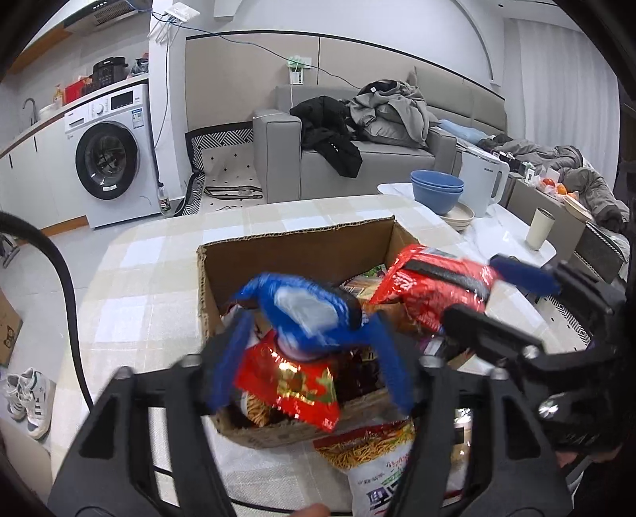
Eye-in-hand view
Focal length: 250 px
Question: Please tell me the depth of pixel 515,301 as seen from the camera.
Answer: ~28.9 centimetres

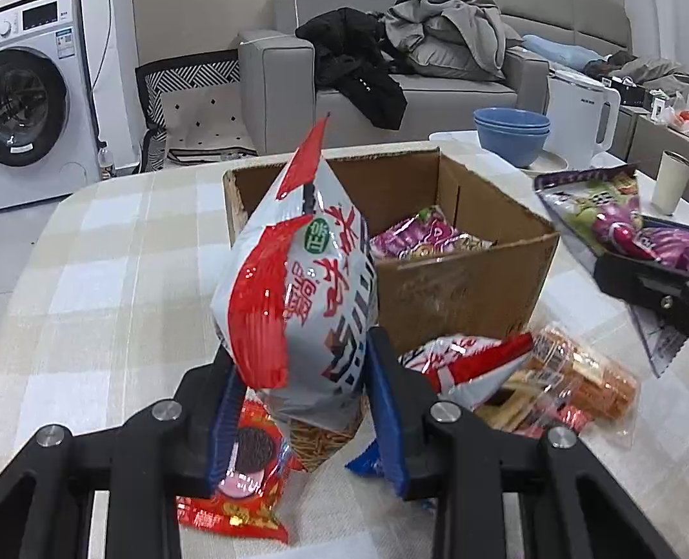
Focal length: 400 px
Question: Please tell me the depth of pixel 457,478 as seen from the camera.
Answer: ~6.1 centimetres

